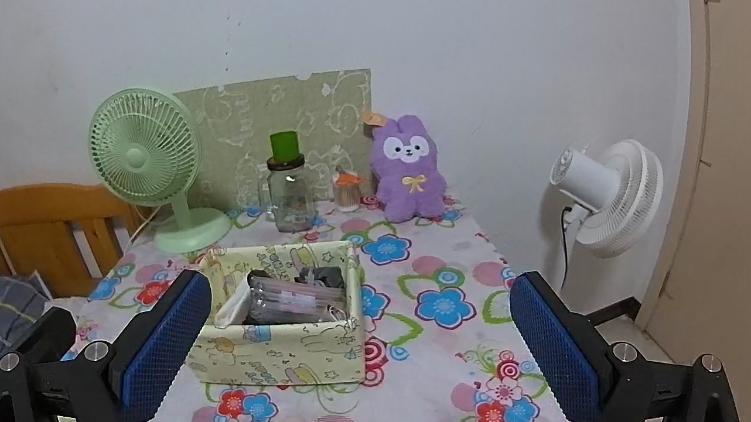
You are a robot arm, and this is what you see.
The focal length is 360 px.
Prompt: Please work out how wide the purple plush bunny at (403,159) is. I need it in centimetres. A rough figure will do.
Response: 12 centimeters.

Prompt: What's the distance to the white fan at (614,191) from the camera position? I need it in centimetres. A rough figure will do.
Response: 66 centimeters.

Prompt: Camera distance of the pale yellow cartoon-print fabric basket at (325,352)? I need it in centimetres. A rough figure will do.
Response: 32 centimeters.

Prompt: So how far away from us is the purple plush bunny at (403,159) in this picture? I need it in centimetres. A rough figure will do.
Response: 69 centimeters.

